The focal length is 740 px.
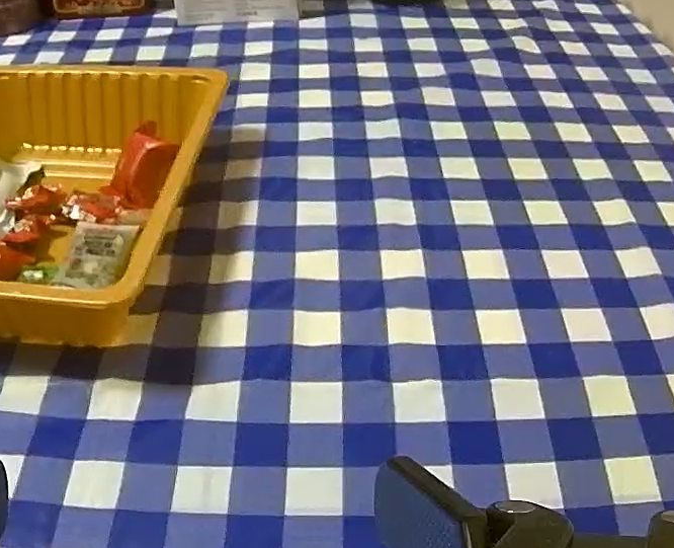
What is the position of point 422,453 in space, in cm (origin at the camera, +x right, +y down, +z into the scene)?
(4.5, 9.0, 37.7)

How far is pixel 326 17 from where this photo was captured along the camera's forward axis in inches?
31.04

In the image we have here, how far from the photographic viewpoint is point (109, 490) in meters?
0.353

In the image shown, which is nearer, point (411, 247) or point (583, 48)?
point (411, 247)

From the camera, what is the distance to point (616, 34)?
0.776m

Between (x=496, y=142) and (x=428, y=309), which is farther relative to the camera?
(x=496, y=142)

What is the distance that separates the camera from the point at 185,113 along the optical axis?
57.7cm

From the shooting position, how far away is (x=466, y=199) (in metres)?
0.542

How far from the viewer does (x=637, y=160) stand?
0.588 m

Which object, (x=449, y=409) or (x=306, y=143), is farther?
(x=306, y=143)

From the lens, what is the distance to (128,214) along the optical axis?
0.497m

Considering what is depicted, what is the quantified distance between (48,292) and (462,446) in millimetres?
229

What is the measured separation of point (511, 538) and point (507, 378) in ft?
1.113

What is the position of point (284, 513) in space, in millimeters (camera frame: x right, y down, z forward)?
(-22, 113, 349)

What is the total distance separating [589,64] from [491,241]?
0.321 metres

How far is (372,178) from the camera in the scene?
0.561m

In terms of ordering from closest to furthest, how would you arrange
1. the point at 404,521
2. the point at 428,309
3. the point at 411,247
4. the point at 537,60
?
the point at 404,521, the point at 428,309, the point at 411,247, the point at 537,60

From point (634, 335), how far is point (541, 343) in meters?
0.063

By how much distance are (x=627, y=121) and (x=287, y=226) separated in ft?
1.100

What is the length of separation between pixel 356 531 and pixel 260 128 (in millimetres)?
373

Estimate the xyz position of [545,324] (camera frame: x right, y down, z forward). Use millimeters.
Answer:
(128, 30, 447)

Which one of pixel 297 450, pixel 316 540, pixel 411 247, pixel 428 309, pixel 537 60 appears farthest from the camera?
pixel 537 60

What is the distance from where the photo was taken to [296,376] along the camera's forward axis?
41.6 centimetres
